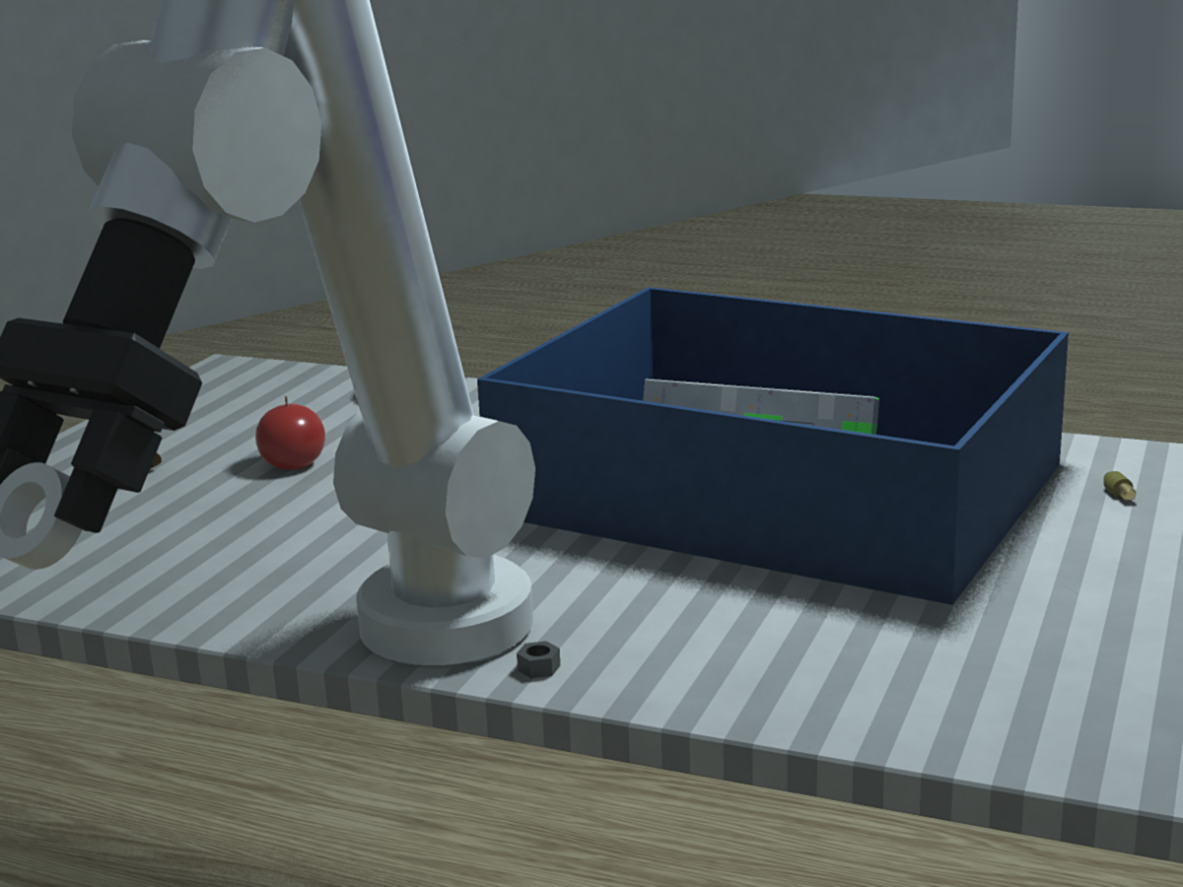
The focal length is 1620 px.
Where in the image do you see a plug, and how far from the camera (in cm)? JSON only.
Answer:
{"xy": [1119, 485], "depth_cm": 133.0}

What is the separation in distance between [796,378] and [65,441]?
2.310ft

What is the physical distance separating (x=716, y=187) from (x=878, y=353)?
428.5 cm

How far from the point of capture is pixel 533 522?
1.33 meters

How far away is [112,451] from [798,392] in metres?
0.60

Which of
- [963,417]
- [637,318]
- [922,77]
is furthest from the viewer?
[922,77]

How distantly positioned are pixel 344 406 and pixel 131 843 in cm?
91.6

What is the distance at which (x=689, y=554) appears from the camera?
1.27 meters

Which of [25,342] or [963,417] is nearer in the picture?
[25,342]

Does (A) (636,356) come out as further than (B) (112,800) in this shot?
No

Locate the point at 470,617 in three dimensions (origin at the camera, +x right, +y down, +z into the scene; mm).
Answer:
(-82, 118, 1103)

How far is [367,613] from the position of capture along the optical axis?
44.18 inches

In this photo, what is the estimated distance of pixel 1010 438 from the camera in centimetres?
124.8

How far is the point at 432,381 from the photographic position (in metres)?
1.05

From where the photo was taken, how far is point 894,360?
4.755 feet

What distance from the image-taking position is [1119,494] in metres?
1.33

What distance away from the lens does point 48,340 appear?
866mm

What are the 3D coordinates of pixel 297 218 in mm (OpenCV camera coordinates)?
(-852, -652, 4693)
